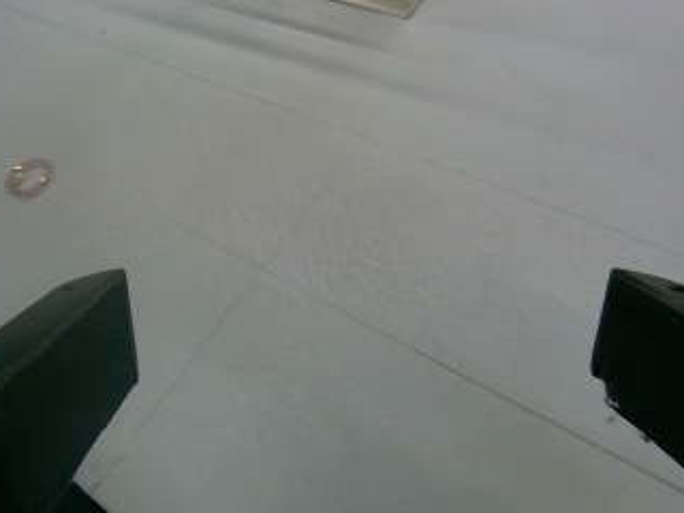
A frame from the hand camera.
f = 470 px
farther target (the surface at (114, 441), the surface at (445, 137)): The surface at (445, 137).
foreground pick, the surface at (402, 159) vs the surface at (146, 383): The surface at (146, 383).
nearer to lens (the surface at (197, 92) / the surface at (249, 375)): The surface at (249, 375).
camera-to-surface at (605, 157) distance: 233 millimeters.
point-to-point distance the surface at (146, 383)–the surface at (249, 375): 43 millimeters.
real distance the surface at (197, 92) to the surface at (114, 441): 200 millimeters.
